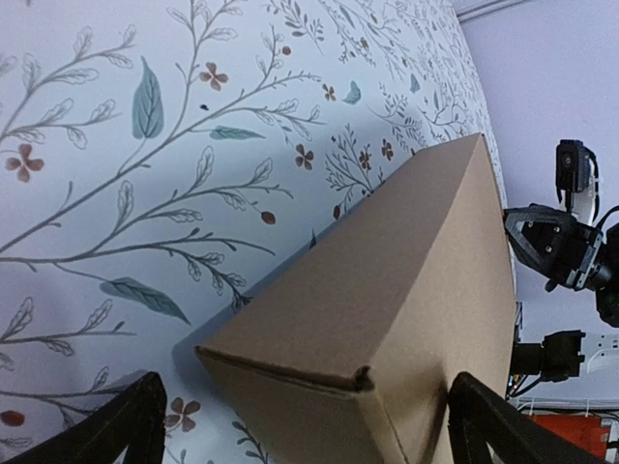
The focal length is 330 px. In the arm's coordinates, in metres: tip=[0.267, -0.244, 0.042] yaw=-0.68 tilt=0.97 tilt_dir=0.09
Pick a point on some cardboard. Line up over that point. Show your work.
Cardboard: pixel (340, 362)
Where the gripper would land: (307, 398)
Gap right in the image ≈ -0.016 m (measured in the arm's xy plane; from this camera angle, the point appears right of the landing spot)
Gap up in the image ≈ 0.019 m
Image right, in the arm's axes = (cos(yaw), sin(yaw)) = (cos(-0.68), sin(-0.68)) = (0.778, -0.629)
Image up, in the arm's axes = (-sin(yaw), cos(yaw)) = (0.629, 0.778)
Move = gap right × image right + gap up × image up = -0.016 × (0.778, -0.629) + 0.019 × (0.629, 0.778) = (0.000, 0.025) m
Goal = tip + move = (0.267, -0.244) + (0.000, 0.025) = (0.267, -0.219) m
Length of the move = √(0.000² + 0.025²) = 0.025 m
Already lined up (within 0.02 m)? 0.025 ≥ 0.02, so no
